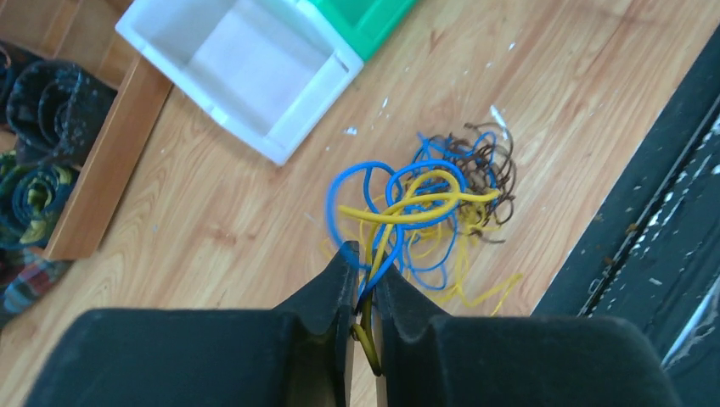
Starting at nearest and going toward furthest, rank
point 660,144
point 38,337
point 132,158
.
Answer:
point 660,144, point 132,158, point 38,337

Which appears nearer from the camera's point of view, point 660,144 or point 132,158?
point 660,144

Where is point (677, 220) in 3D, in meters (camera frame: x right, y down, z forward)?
(0.259, 0.011, 0.301)

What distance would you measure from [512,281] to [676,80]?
0.219 metres

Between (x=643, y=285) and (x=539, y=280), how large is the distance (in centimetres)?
8.2

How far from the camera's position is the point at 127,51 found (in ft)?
1.299

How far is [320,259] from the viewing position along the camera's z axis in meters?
0.353

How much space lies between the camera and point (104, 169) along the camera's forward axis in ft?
1.158

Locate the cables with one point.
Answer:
[424,199]

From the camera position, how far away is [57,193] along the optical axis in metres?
0.332

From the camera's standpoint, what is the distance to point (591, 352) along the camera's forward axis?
1.27 inches

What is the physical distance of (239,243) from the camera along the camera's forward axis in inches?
14.50

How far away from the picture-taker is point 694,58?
0.307m

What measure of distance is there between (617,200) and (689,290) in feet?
0.292

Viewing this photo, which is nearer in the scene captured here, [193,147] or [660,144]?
[660,144]

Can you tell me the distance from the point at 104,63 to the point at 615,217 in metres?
0.534

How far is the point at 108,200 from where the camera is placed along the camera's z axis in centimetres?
37.1

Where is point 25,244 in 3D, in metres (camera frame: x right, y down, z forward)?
(-0.303, 0.033, 0.322)
